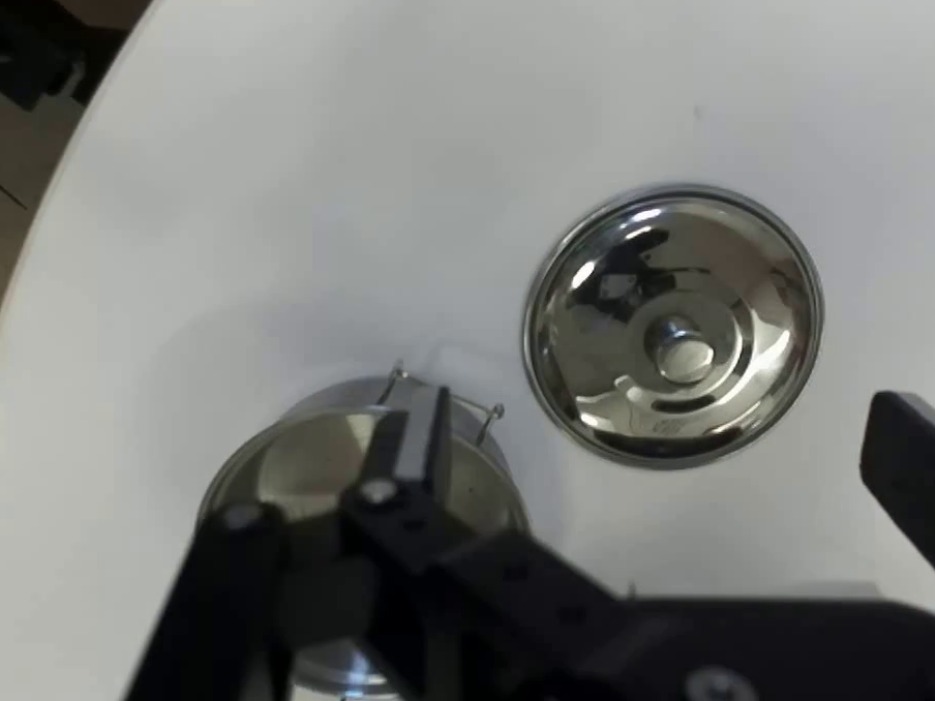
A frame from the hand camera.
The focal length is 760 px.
the small central knob grasp width (centimeters) ... 1.8
range to the small central knob (centimeters) ... 24.8
depth at the silver pot (centimeters) ... 24.4
